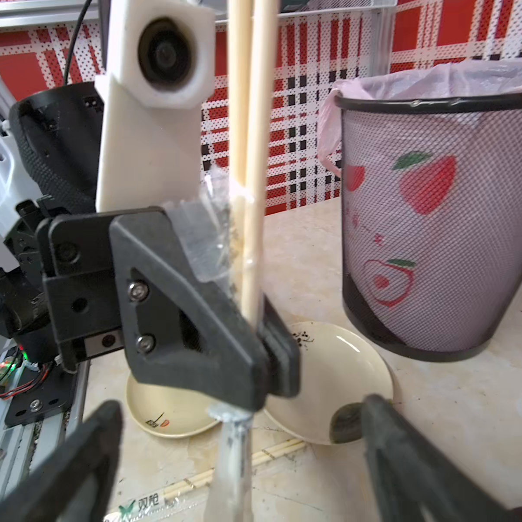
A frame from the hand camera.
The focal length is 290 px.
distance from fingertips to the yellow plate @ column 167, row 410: 27.4 centimeters
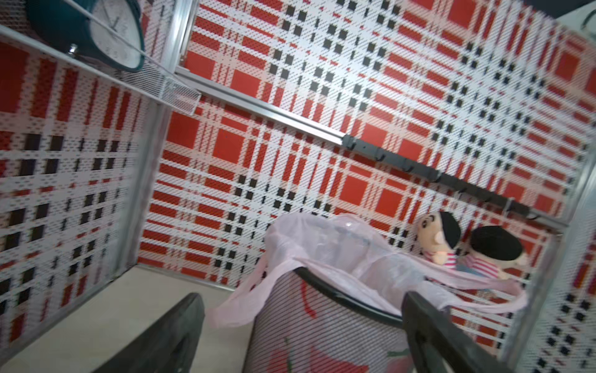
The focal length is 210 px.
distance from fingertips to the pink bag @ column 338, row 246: 31.4 centimeters
